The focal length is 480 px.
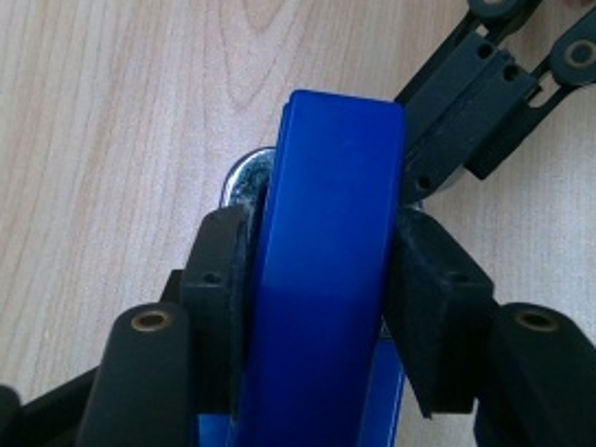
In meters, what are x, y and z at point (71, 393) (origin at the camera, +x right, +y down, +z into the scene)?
(-0.030, 0.022, 0.060)

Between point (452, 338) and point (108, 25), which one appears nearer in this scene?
point (452, 338)

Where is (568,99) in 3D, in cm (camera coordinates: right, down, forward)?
(8.5, -3.9, 15.4)

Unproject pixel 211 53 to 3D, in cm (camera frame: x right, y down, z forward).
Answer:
(-2.9, -5.6, 15.4)

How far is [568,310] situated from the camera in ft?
0.46

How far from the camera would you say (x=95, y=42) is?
15.3 cm

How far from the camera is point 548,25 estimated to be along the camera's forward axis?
160 mm

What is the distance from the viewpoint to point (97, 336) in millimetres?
133

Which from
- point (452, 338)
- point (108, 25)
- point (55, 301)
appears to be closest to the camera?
point (452, 338)

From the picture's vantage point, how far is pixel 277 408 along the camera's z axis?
0.07 meters

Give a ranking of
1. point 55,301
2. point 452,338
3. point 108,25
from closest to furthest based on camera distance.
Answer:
point 452,338
point 55,301
point 108,25

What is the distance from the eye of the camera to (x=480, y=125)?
0.10 m

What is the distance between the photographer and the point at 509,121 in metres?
0.10

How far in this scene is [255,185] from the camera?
11.4 centimetres

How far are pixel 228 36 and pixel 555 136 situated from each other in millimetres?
108

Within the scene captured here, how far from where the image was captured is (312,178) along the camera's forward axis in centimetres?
7.9

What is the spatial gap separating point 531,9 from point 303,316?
8.2cm

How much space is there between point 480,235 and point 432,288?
8.2cm

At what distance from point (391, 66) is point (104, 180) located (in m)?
0.10

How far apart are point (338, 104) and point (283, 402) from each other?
4.9 cm

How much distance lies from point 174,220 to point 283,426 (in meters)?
0.08

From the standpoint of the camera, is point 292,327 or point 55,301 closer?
point 292,327

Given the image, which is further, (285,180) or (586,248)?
(586,248)
